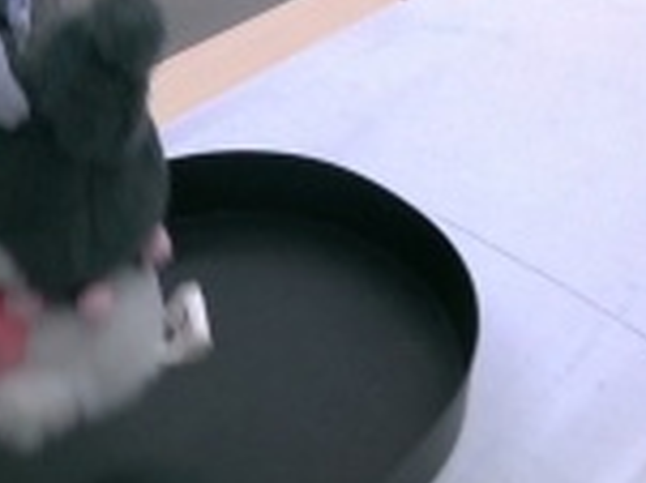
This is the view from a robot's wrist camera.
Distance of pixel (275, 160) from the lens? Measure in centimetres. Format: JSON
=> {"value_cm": 34.8}
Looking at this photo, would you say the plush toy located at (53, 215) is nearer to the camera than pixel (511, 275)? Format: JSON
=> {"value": true}
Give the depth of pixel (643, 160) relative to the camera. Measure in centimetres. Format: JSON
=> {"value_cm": 39.7}
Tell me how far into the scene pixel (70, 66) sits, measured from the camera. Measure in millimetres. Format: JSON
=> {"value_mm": 202}
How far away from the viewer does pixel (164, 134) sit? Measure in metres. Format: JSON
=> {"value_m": 0.410}
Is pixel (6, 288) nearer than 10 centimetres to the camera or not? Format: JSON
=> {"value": false}
